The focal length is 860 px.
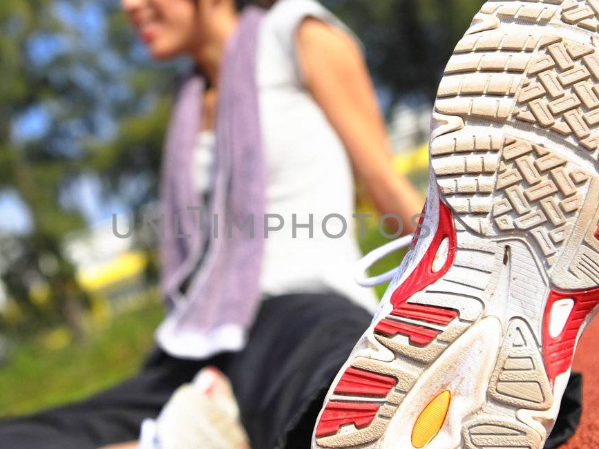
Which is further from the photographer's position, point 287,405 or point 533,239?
point 287,405

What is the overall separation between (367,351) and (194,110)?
5.08ft

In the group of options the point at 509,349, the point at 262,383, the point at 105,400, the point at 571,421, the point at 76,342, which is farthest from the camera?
the point at 76,342

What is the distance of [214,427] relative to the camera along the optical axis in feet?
5.41

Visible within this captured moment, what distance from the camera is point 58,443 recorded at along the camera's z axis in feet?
6.18

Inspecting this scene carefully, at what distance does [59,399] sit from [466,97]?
24.9 ft

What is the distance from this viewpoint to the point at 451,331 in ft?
3.14

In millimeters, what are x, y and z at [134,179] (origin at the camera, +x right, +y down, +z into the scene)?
(-3211, -879, 16612)

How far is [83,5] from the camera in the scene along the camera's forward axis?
539 inches

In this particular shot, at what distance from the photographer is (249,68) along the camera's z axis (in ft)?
6.90

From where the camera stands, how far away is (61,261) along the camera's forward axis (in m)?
13.0

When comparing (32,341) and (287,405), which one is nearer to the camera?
(287,405)

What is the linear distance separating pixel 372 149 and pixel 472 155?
3.10ft

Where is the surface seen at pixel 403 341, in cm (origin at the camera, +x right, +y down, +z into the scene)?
(12, 13, 96)

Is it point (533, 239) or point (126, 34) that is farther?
point (126, 34)

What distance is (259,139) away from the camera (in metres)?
2.01

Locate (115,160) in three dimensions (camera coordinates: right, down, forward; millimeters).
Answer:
(-3374, -1172, 15676)

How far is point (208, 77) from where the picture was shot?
247 centimetres

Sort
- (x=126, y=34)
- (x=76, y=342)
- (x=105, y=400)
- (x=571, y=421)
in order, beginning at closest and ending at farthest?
(x=571, y=421) → (x=105, y=400) → (x=76, y=342) → (x=126, y=34)

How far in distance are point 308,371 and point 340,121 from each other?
0.75 metres

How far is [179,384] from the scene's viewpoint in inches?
82.1

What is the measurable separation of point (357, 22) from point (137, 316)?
34.3 feet

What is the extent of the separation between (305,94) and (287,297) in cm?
53
